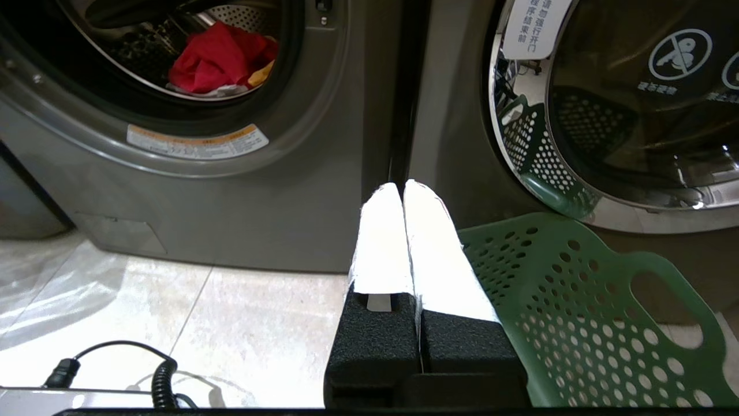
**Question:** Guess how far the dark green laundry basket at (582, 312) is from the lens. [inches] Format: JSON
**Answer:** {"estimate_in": 23.2}

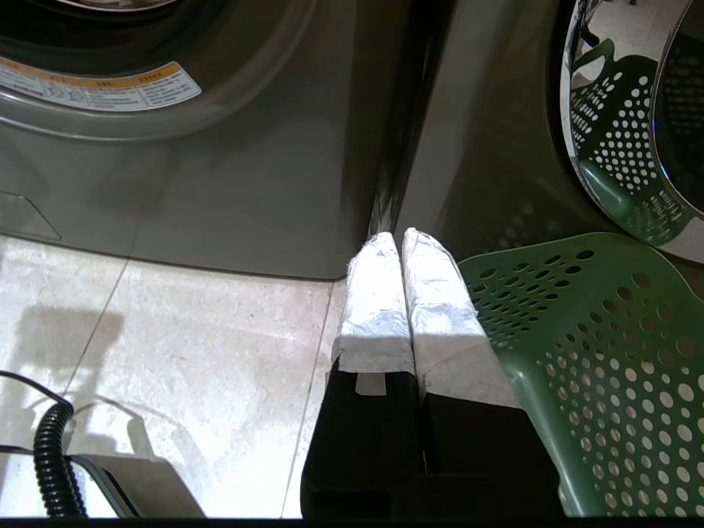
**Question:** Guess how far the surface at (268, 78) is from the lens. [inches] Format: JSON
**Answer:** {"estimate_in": 16.8}

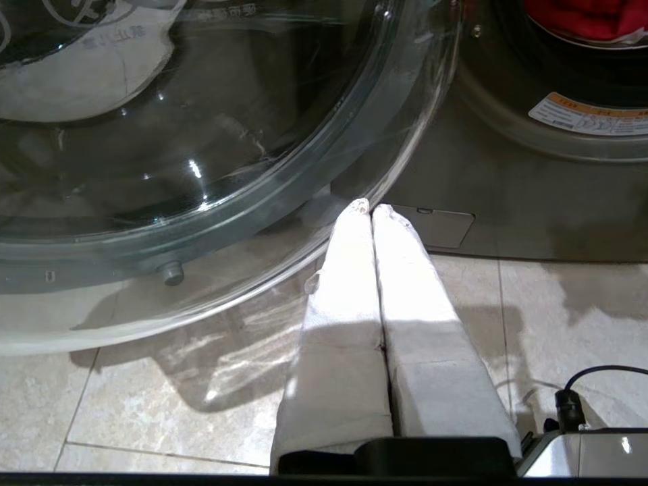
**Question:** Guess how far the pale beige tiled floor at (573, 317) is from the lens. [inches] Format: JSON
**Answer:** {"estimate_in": 29.7}

